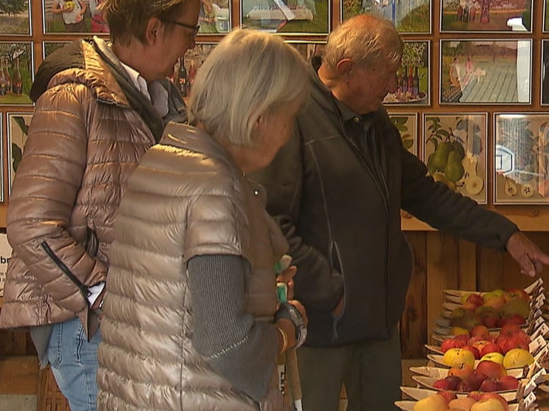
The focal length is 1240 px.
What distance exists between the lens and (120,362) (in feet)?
8.92

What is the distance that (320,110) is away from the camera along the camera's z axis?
3.92m

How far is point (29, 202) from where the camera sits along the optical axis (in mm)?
3194

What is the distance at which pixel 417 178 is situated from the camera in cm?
452

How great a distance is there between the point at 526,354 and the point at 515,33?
1.83 metres

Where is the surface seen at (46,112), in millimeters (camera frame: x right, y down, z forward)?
(-597, -243, 3272)

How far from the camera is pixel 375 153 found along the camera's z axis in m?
4.08

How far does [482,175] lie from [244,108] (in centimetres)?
267

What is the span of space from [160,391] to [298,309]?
446mm

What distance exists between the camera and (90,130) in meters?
3.27

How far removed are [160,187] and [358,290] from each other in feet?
4.67

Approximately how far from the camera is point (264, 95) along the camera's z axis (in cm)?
264

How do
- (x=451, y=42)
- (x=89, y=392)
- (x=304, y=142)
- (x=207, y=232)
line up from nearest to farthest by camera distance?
1. (x=207, y=232)
2. (x=89, y=392)
3. (x=304, y=142)
4. (x=451, y=42)

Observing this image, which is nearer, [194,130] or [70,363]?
[194,130]

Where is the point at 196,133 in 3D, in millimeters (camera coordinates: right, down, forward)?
(-167, -154, 2654)

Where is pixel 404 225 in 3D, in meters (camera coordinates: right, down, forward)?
(0.55, 0.08, 5.19)

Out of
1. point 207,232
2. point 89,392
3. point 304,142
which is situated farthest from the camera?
point 304,142

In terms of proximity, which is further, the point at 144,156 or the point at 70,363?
the point at 70,363

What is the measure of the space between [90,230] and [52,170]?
0.20 m

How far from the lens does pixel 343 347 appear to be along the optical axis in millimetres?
3950

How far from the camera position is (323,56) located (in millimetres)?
4082

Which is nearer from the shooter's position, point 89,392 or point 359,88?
point 89,392

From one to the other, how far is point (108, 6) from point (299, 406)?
1208 mm
